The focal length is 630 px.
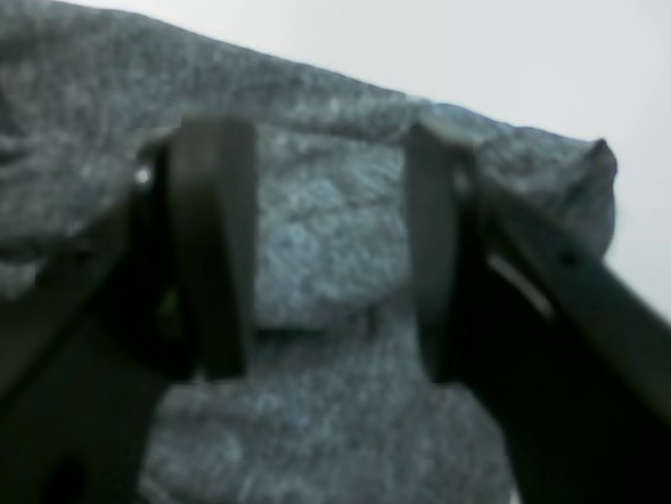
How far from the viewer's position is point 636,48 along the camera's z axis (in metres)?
0.22

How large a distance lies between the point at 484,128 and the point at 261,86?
2.95 inches

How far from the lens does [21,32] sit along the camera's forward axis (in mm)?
190

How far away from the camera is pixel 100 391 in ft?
0.25

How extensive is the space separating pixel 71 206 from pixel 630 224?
0.18m

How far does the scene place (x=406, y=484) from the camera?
0.19 m

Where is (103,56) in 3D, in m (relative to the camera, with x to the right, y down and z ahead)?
(-0.073, -0.062, 0.192)

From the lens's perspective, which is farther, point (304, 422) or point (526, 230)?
point (304, 422)

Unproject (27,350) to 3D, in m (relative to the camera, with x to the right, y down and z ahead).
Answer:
(-0.032, 0.010, 0.066)

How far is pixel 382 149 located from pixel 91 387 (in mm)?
144

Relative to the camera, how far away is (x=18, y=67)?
0.19m

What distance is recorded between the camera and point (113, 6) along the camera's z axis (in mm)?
199

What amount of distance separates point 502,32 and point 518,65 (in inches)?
0.53

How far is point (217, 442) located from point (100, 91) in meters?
0.11

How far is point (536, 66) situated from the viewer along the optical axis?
0.22 metres

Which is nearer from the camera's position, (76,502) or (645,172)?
(76,502)

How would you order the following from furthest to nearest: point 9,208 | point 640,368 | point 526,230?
point 9,208 → point 526,230 → point 640,368

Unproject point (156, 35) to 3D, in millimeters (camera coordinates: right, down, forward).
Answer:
(-57, -69, 195)

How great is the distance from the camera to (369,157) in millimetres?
202

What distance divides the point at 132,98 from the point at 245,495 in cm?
12.3

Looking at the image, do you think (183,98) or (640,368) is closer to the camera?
(640,368)

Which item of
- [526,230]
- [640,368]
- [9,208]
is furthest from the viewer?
[9,208]

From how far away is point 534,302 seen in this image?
0.245 ft
